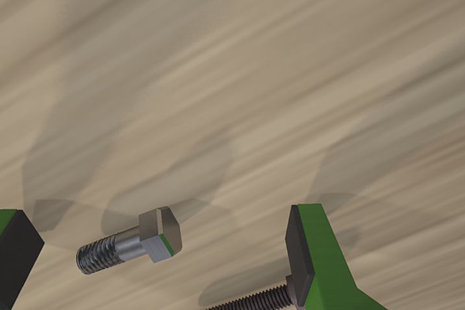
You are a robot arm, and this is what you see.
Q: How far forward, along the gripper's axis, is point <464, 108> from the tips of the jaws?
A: 0.016 metres
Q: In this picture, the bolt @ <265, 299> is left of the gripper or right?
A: right
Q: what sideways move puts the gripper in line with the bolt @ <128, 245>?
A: left 0.009 metres
